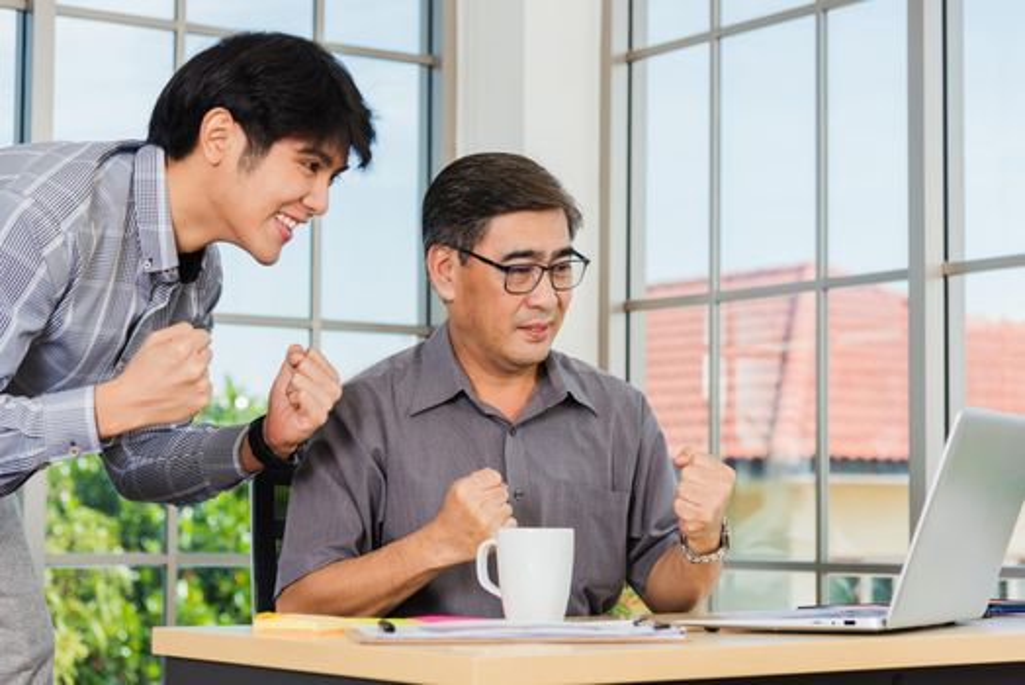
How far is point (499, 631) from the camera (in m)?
2.30
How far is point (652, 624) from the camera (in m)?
2.45
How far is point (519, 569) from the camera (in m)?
2.45
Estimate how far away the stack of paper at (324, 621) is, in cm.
240.8
